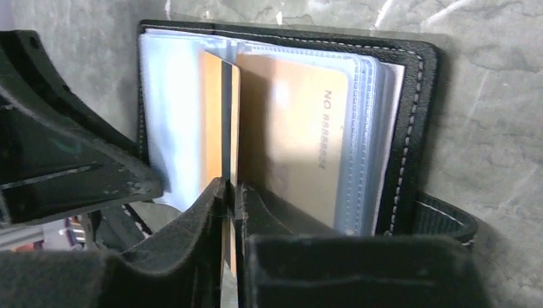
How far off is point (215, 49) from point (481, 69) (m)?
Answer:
0.096
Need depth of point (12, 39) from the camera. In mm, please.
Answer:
195
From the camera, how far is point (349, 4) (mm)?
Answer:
113
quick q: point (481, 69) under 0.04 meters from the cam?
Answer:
no
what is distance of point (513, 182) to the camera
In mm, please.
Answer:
91
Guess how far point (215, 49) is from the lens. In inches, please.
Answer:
5.9
